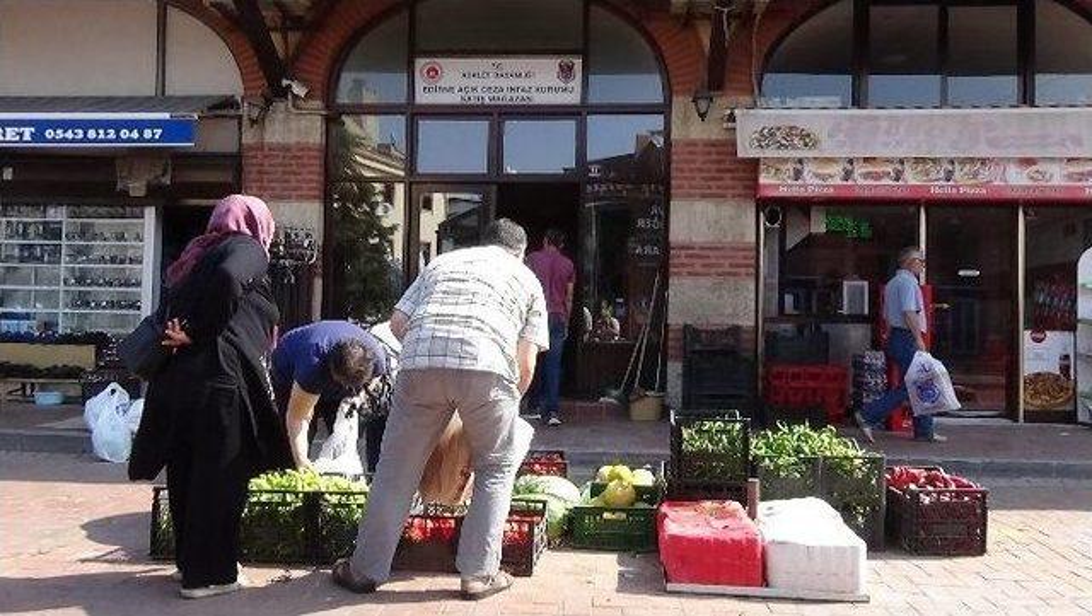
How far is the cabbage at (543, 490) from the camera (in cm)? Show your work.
Endpoints: (514, 483), (580, 494)
Real size ≈ 38.1 cm
Apparent size = √((580 − 514)² + (494 − 483)²) = 67 px
Focal length ≈ 1080 px
Depth = focal length × real size / apparent size = 1080 × 38.1 / 67 = 614.1 cm
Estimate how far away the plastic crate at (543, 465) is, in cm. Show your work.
Endpoints: (519, 468), (568, 470)
Real size ≈ 30.0 cm
Apparent size = √((568 − 519)² + (470 − 468)²) = 49 px
Depth = focal length × real size / apparent size = 1080 × 30.0 / 49 = 661.2 cm
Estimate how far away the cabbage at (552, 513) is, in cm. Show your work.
Endpoints: (517, 495), (558, 538)
Real size ≈ 33.0 cm
Apparent size = √((558 − 517)² + (538 − 495)²) = 59 px
Depth = focal length × real size / apparent size = 1080 × 33.0 / 59 = 604.1 cm
